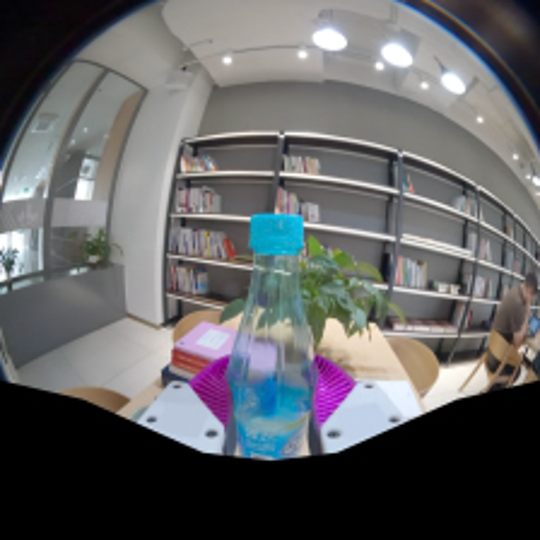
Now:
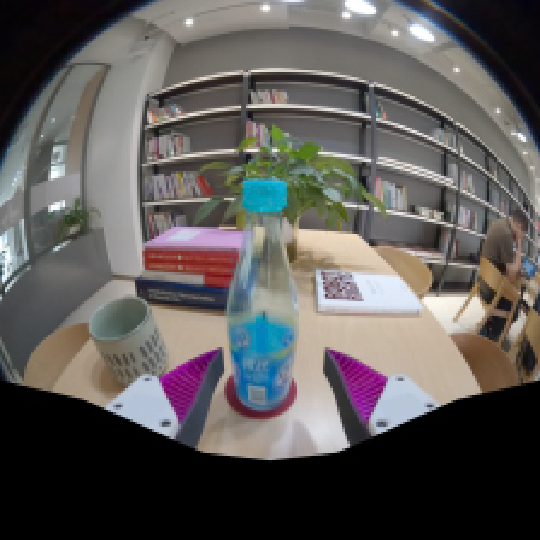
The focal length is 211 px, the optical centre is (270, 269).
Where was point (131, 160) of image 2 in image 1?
[160, 207]
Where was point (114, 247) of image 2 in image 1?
[132, 288]
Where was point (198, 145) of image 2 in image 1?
[228, 207]
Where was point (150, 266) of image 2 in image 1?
[179, 364]
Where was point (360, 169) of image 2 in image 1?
[384, 246]
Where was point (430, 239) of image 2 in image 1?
[445, 313]
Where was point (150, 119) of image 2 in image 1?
[183, 167]
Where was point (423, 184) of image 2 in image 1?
[442, 258]
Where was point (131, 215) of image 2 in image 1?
[154, 263]
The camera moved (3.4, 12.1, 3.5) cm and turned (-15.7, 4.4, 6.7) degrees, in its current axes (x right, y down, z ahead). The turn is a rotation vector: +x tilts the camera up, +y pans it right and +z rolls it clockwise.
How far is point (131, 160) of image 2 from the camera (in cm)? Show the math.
In image 1: (160, 207)
Lens distortion: too large to triangulate
Depth by eye ≈ 148.5 cm
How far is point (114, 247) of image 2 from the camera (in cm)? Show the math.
In image 1: (132, 288)
Lens distortion: too large to triangulate
Depth by eye ≈ 187.7 cm
